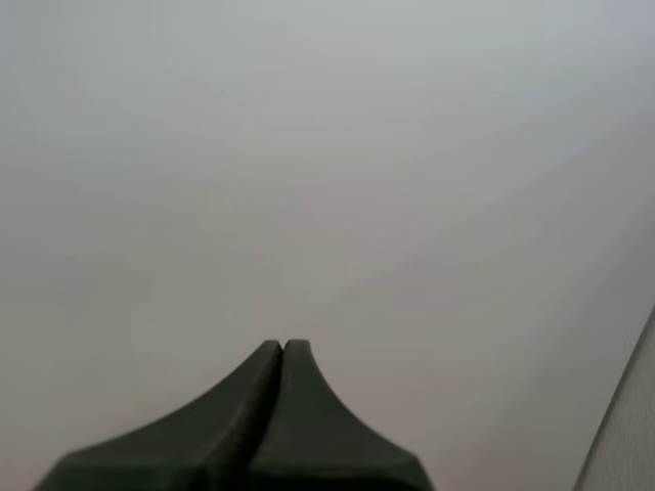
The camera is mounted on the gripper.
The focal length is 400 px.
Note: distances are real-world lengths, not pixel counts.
- Tell me how far it is between point [29, 212] and point [70, 123]. Roughly is fine.
- ~10 cm
- in the picture how much farther away point [518, 450] is than point [70, 123]
Roughly is fine.
- ~15 cm
- So how far away from us is point [29, 212] in this picture? Roughly is fine.
- ~37 cm
- I'd like the distance from the camera to point [631, 139]. Roughly is fine.
- ~38 cm
- does point [352, 330] exceed 18 cm in distance from the camera
(Y/N)
- Y
- Camera-to-point [636, 376] range? Roughly is fine.
- ~50 cm
